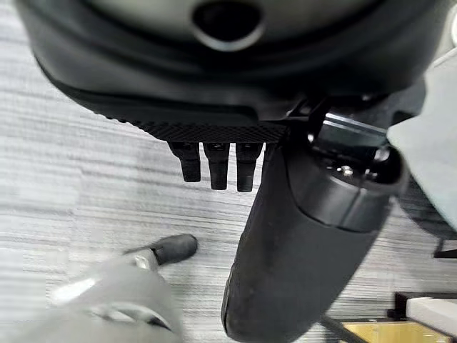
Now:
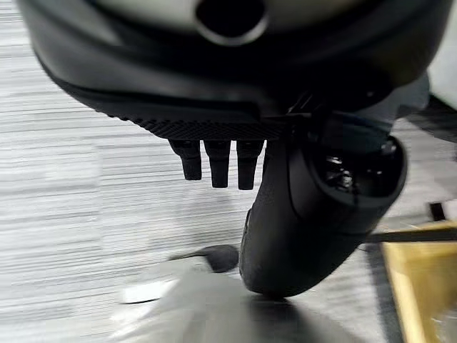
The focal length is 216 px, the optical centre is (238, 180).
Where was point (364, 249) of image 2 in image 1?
[324, 324]
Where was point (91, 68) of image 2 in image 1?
on the gripper
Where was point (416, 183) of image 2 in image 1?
[388, 270]
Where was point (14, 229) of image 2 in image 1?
out of view
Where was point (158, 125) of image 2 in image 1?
on the gripper
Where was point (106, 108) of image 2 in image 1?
on the gripper
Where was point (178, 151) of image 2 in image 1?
on the gripper
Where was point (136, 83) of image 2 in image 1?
on the gripper
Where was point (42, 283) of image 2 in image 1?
out of view
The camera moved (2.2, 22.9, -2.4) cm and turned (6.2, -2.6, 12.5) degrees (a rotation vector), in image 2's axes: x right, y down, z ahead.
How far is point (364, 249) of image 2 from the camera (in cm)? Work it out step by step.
Match in image 1: (324, 324)
Lens distortion: small
With the camera's turn undone = (324, 324) rotated by (-6.2, 2.6, -12.5) degrees = (378, 338)
Parallax in y = 338 - 249 = 89 px
Pixels from centre = 338 - 180 = 158 px
Depth = (focal length × move down - pixels from centre × move ahead) / parallax = (216 × 22.9 - 158 × (-2.4)) / 89 = (4946.4 - (-379.2)) / 89 = 5325.6 / 89 = 59.8 cm
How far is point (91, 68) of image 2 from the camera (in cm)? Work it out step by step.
Match in image 1: it moves with the camera, so can't triangulate
Depth by eye ≈ 5.2 cm
